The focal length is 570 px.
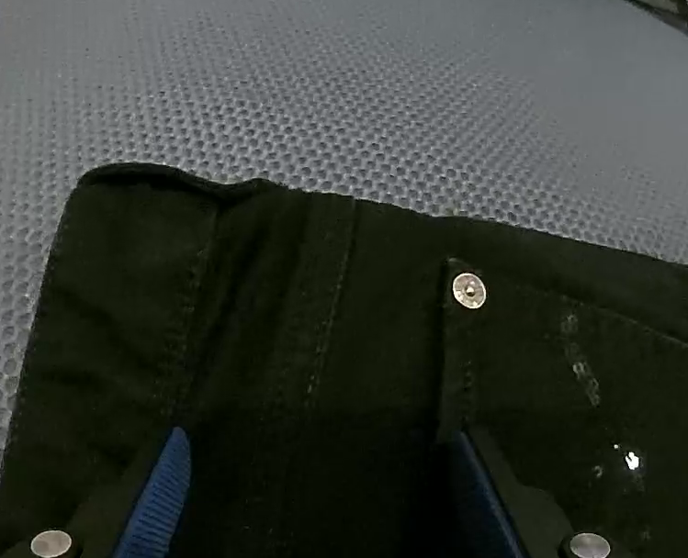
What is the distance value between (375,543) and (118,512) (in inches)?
2.21

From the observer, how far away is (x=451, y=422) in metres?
0.13

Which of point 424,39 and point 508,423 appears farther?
point 424,39

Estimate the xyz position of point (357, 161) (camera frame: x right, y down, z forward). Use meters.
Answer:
(0.005, -0.045, 0.215)

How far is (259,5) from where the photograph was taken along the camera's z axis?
0.892 ft

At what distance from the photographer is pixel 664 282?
177 millimetres

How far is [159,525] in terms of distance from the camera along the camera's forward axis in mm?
90

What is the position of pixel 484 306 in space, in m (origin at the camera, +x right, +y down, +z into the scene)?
(0.037, 0.007, 0.147)

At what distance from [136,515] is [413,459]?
6.4 cm

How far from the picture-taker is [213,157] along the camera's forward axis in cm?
20.3

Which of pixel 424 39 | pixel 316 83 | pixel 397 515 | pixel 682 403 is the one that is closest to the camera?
pixel 397 515

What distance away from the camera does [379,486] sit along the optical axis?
0.12m

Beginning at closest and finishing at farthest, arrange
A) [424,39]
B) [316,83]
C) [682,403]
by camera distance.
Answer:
[682,403] < [316,83] < [424,39]

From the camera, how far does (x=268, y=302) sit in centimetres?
13.7

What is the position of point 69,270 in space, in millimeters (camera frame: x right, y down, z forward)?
(-70, -2, 134)

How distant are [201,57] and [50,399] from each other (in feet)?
0.58

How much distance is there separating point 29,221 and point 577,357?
0.582 ft

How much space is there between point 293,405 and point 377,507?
1.16 inches

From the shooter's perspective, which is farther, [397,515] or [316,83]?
[316,83]

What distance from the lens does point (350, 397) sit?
0.417ft

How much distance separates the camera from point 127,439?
0.377 ft

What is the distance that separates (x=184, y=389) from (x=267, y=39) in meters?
0.19

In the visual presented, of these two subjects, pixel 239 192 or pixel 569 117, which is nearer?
pixel 239 192
